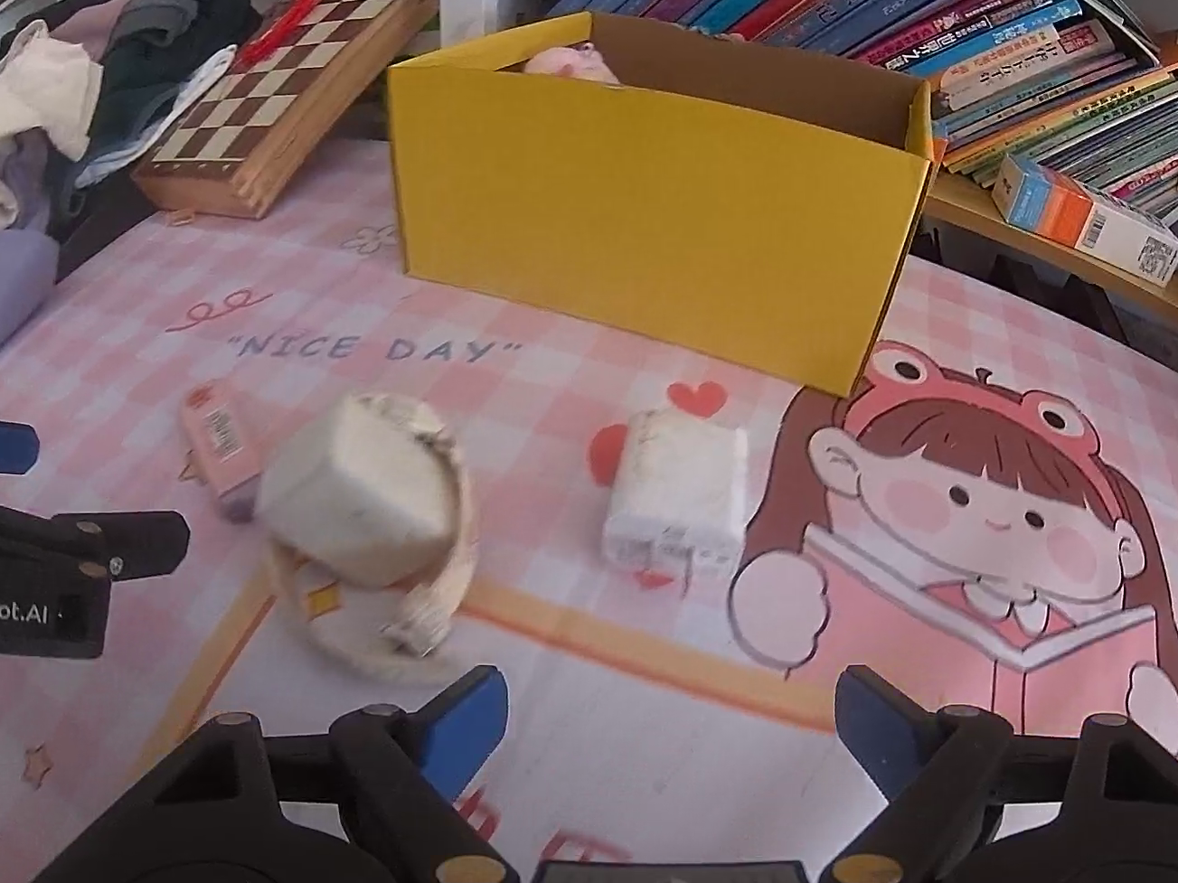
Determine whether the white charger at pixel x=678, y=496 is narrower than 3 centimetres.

no

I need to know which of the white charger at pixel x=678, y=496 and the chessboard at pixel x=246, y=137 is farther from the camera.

chessboard

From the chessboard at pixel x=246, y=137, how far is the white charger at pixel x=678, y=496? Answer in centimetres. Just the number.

40.2

